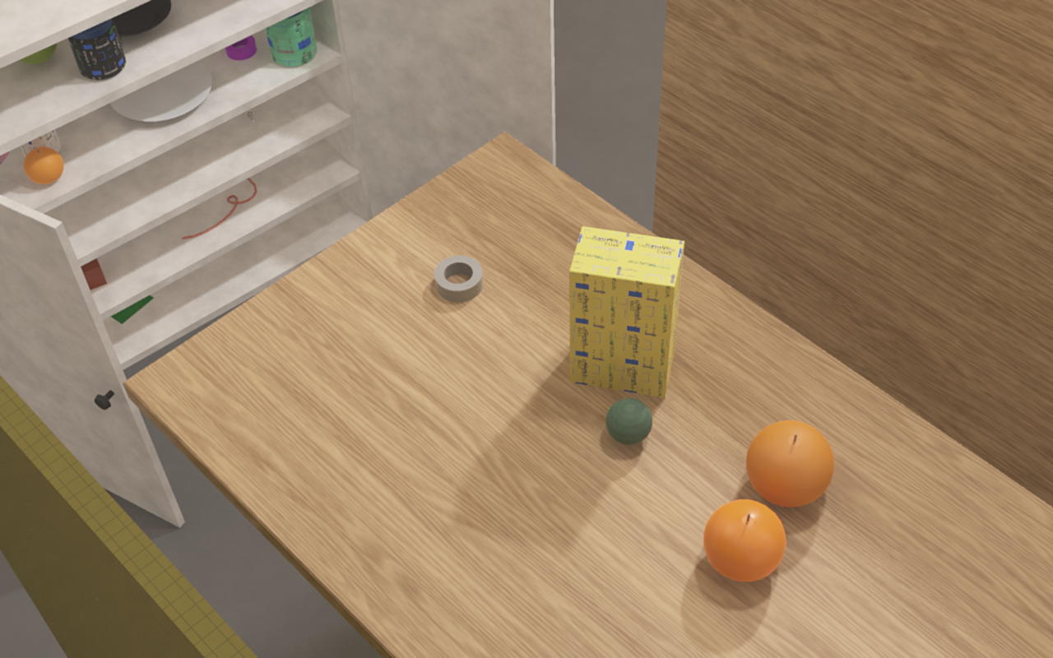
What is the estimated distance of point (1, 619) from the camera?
90.77 inches

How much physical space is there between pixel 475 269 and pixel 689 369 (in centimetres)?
26.1

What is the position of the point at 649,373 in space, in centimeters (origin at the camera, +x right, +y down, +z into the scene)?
(12.4, 4.4, 136.4)

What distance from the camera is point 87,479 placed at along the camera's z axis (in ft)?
2.582

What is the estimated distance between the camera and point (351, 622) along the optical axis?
1.255 m

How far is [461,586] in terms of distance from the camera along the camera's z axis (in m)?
1.256

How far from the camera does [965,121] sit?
59.58 inches

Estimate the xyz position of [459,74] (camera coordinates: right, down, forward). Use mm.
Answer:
(-121, -461, 2454)

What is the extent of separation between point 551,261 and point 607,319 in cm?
21.8

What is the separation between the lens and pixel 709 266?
204.3 centimetres

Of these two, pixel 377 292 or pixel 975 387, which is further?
pixel 975 387

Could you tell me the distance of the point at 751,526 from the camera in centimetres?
120.9

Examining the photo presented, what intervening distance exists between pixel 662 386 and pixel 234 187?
5.181 feet

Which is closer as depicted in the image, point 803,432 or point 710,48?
point 803,432

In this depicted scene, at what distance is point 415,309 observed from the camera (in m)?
1.477

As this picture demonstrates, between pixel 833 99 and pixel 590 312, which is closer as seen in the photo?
pixel 590 312

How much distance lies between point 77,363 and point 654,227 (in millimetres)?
925

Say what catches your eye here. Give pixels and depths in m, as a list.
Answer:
- box (623, 310): 1.300 m
